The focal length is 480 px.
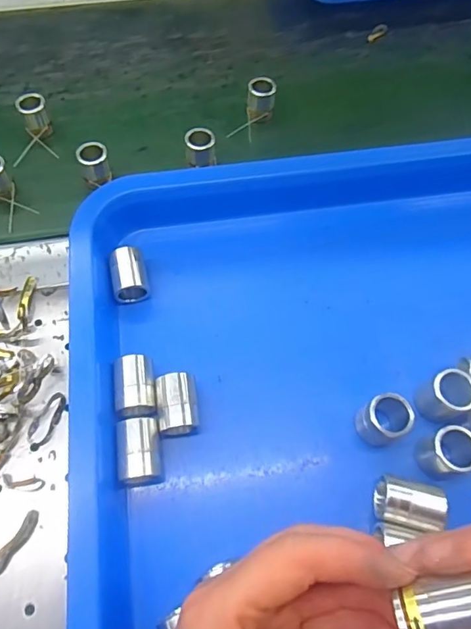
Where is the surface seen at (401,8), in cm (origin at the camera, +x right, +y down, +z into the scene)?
(17.9, -33.2, 50.4)

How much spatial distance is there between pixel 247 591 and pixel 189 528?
0.330 ft

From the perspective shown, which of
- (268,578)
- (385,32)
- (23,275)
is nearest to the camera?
(268,578)

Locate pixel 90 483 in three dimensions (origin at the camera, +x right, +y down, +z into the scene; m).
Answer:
(-0.072, 0.082, 0.243)

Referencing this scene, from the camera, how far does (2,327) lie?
1.044 ft

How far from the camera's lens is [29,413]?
0.955ft

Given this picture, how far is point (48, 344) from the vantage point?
1.026ft

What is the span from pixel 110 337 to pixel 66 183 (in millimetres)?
157

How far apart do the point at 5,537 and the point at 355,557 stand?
194mm

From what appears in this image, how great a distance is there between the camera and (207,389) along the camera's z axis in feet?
0.973

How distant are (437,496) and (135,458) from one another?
0.155m

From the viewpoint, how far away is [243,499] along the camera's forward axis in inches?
10.83

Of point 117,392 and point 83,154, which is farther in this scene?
point 83,154

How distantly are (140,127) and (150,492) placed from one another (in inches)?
11.84

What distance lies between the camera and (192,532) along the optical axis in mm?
269

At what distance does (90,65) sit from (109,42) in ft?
0.140

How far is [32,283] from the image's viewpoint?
12.88 inches

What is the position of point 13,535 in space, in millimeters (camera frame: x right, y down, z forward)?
(-122, 119, 271)

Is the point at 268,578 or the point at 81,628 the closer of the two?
the point at 268,578

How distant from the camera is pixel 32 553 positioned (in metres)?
0.267

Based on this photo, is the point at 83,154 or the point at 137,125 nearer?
the point at 83,154

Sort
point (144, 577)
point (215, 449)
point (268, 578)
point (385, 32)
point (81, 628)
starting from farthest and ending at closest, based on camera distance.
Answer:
1. point (385, 32)
2. point (215, 449)
3. point (144, 577)
4. point (81, 628)
5. point (268, 578)

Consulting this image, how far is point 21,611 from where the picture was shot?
0.839ft
